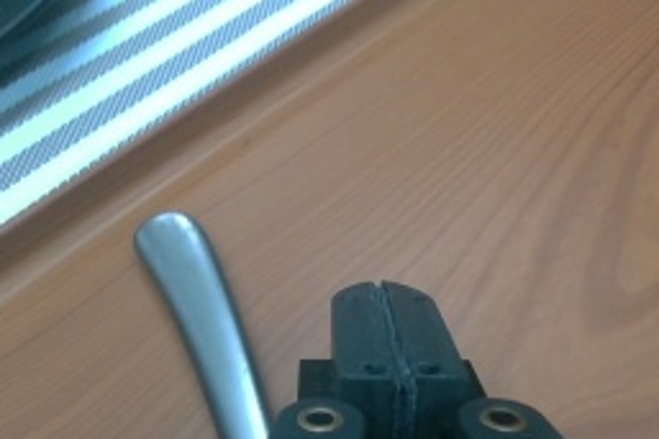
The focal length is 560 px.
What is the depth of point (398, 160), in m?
0.164
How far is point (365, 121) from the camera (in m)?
0.174
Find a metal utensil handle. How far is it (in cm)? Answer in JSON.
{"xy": [201, 317], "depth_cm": 13.4}
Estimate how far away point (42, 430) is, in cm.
12.4
